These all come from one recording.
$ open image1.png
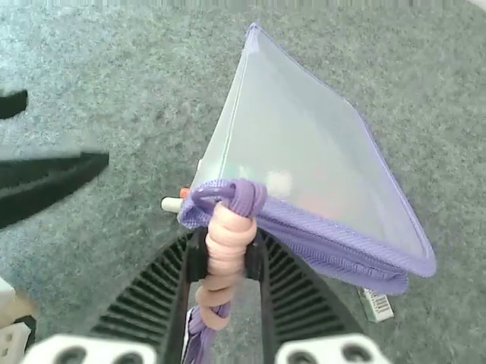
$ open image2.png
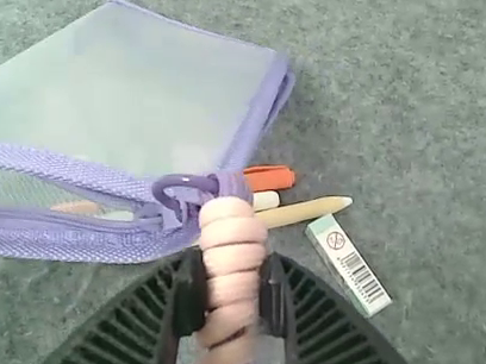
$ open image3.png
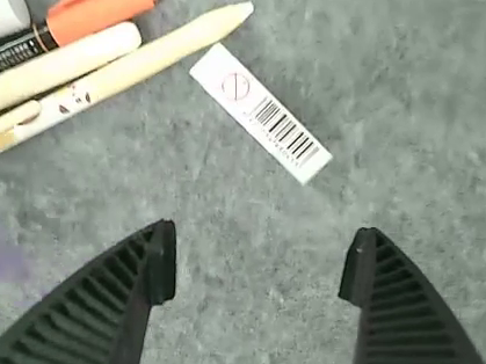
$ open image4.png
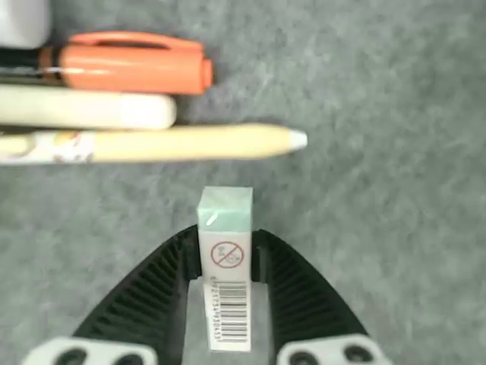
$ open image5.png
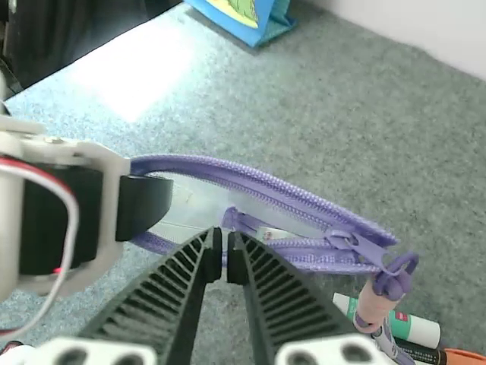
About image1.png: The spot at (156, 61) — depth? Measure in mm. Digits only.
331
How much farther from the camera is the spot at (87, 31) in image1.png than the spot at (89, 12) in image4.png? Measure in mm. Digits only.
237
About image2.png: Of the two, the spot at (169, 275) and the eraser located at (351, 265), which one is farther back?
eraser located at (351, 265)
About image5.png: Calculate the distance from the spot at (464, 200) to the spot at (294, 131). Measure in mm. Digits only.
187
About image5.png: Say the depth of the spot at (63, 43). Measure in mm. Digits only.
615
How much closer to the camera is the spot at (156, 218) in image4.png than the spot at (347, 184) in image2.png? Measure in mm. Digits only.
181
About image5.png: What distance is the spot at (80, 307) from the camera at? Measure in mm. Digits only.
324
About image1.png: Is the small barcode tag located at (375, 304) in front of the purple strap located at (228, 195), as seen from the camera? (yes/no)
No
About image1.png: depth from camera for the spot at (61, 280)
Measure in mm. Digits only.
269
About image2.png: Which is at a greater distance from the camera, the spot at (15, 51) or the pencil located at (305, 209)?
spot at (15, 51)
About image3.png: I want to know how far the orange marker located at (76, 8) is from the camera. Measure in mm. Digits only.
181
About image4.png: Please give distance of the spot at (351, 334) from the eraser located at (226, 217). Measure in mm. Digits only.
49
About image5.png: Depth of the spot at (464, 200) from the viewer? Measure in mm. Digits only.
324
